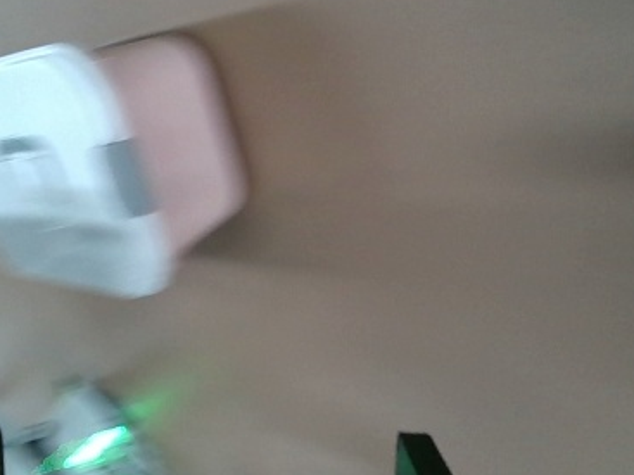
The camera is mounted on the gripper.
Less than 28 cm between the lens and point (132, 21)?
a. Yes
b. No
-> b
Is the camera more than 86 cm away from point (244, 95)?
a. Yes
b. No
-> b
How far is point (240, 453) from me, looking through this camera?
a. 42 cm
b. 93 cm
c. 62 cm
d. 138 cm
-> b
Relative to point (341, 130), how far back does point (175, 396) sit?
a. 40 cm
b. 73 cm
-> a
I need the actual distance from point (456, 170) to point (240, 453), not the on-screen one.
a. 57 cm
b. 579 cm
c. 268 cm
d. 124 cm
-> a
Which is nearest the camera out of point (456, 170) and point (116, 425)?
a. point (456, 170)
b. point (116, 425)
-> a
